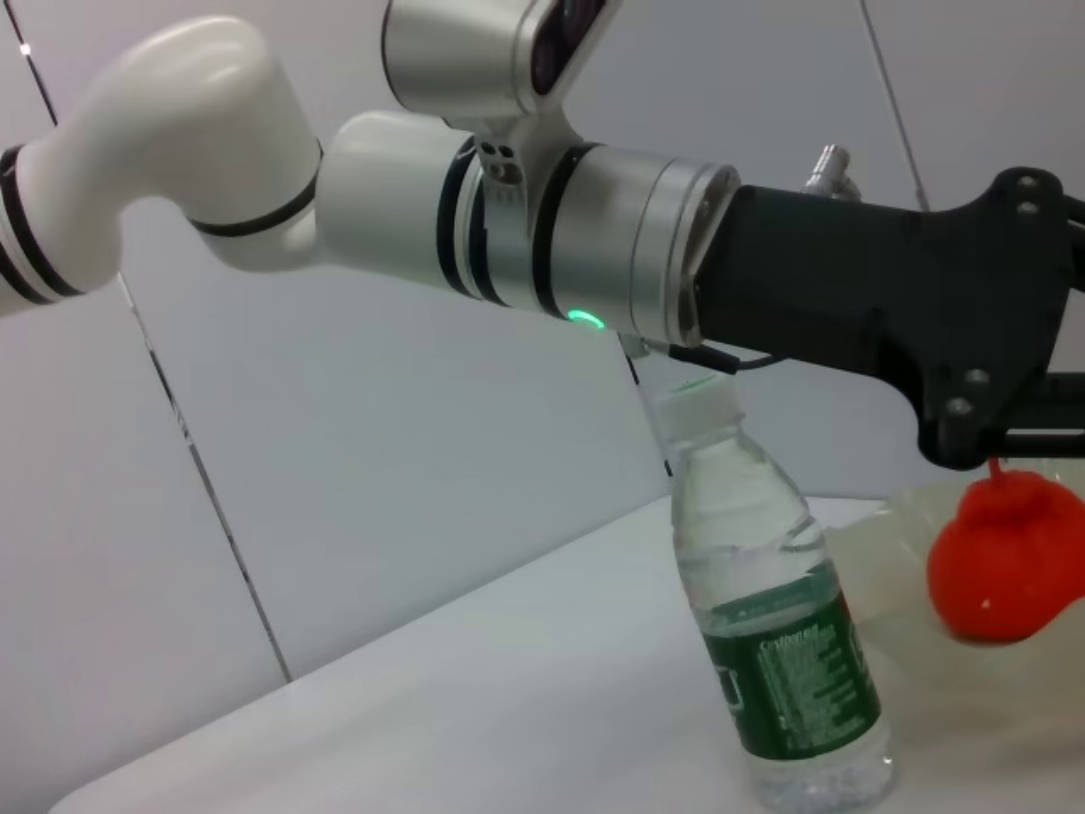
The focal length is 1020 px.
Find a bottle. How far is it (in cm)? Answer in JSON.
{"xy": [755, 567], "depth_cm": 39.9}
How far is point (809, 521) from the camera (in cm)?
40.8
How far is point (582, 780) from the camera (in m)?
0.516
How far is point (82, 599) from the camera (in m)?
0.807
